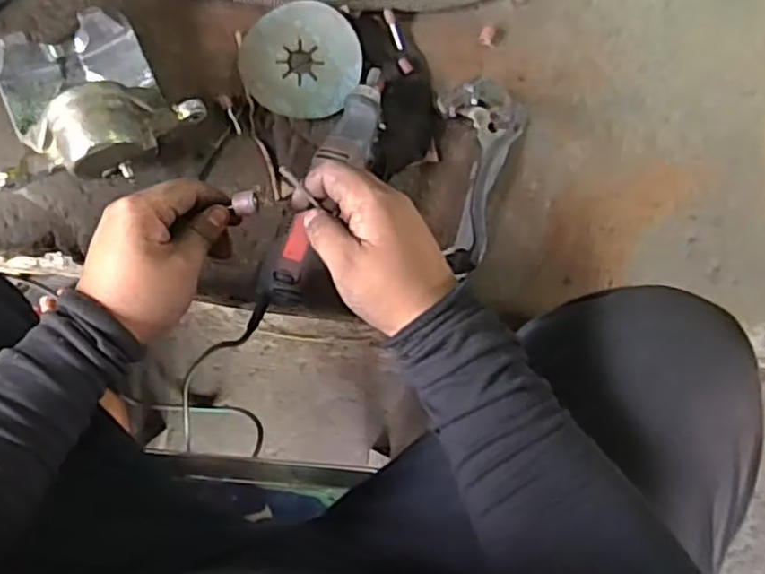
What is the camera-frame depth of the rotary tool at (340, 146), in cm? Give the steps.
Edge pixels: (376, 71), (256, 315)
Physical size across the line of sight ≈ 23.4 cm
Size in pixels = √((376 − 256)² + (315 − 71)²) = 272 px
Focal length ≈ 690 px
Depth = focal length × physical size / size in pixels = 690 × 23.4 / 272 = 59.4 cm
